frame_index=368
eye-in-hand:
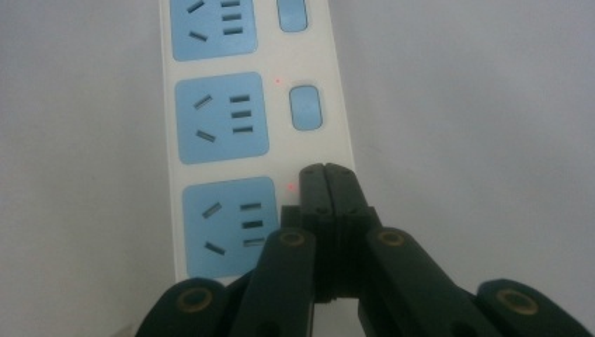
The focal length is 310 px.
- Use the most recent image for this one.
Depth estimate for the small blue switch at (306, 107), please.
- It's roughly 119 mm from the lens.
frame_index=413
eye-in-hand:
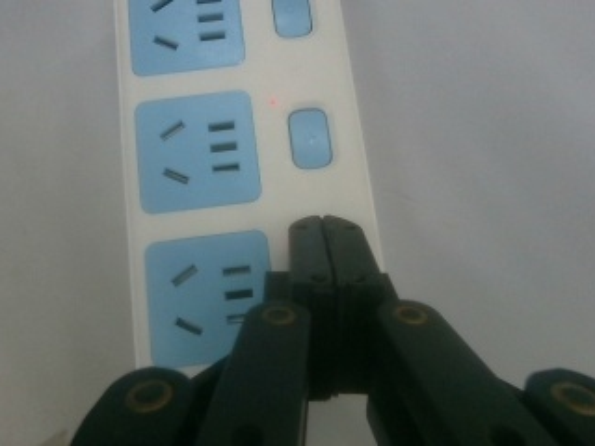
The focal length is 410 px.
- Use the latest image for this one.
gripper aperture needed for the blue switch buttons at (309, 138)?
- About 11 mm across.
